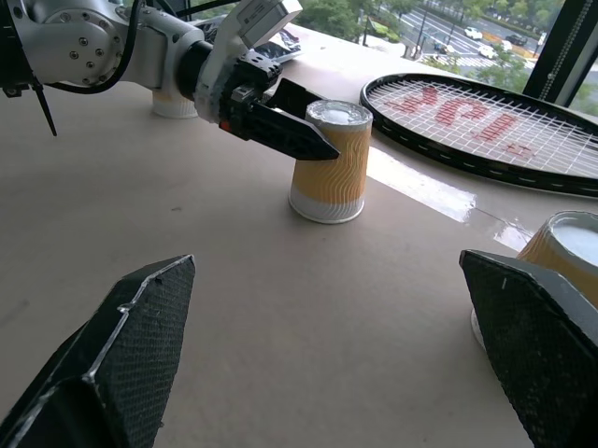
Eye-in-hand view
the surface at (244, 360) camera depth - 210 millimetres.
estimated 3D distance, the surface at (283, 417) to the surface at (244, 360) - 39 millimetres.
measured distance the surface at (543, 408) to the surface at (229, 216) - 266 millimetres.
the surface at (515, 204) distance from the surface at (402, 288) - 178 millimetres.
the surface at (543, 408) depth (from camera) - 69 millimetres.
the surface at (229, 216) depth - 311 millimetres.
